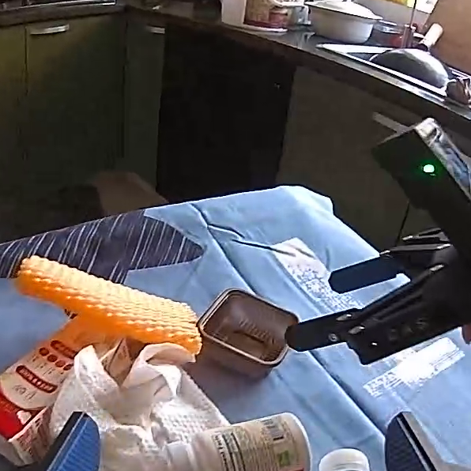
Operator: Suppose the image is cut in two down the middle and only the right piece is saved. Is the part of the red-and-white carton at pixel <13, 402> in the saved piece?
Robot: no
Operator: If you stood behind the camera looking the way it points, which hand would be on the side of the red-and-white carton at pixel <13, 402>: left or right?
Robot: left
